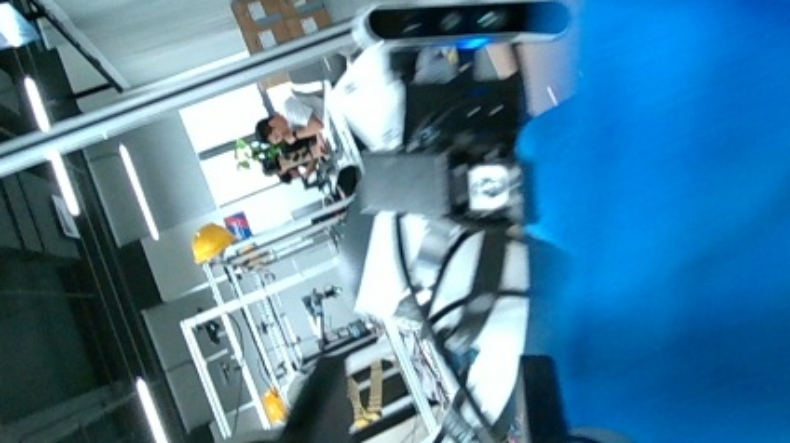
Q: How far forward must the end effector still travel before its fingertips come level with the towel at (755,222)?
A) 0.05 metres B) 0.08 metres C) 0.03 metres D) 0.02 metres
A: A
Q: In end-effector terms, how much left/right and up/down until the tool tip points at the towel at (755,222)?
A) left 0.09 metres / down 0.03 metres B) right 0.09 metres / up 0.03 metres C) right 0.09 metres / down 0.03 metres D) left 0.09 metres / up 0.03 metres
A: B
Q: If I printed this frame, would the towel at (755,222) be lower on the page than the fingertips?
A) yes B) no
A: B
